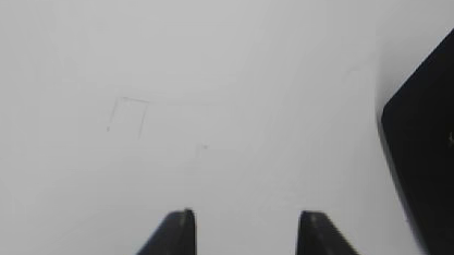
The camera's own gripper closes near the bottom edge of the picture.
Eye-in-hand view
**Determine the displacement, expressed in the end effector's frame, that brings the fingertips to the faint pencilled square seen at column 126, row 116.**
left by 3.6 inches, down by 3.1 inches, forward by 11.3 inches

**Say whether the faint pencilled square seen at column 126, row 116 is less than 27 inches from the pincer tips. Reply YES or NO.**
YES

